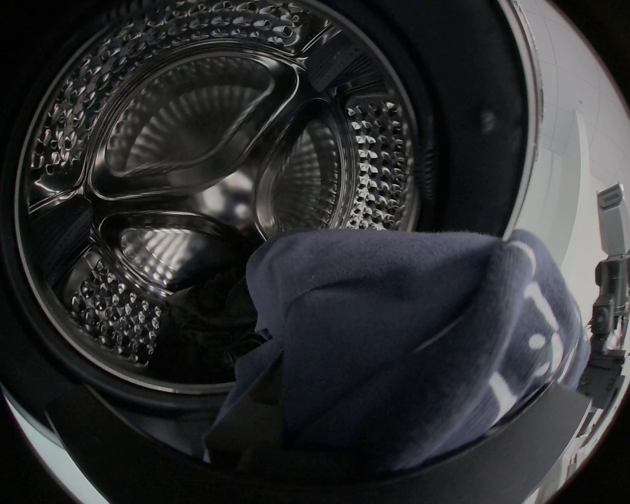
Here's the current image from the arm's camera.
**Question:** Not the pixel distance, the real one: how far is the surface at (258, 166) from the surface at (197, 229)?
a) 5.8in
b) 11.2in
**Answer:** a

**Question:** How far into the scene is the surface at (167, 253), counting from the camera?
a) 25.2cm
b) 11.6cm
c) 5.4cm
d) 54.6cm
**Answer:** a

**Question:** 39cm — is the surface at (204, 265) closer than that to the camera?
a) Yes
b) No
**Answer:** a

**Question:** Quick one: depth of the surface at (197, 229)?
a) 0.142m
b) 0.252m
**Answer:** b

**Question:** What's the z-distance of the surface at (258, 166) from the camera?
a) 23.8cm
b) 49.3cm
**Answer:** a

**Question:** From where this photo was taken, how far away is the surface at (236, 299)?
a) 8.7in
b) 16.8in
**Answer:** a

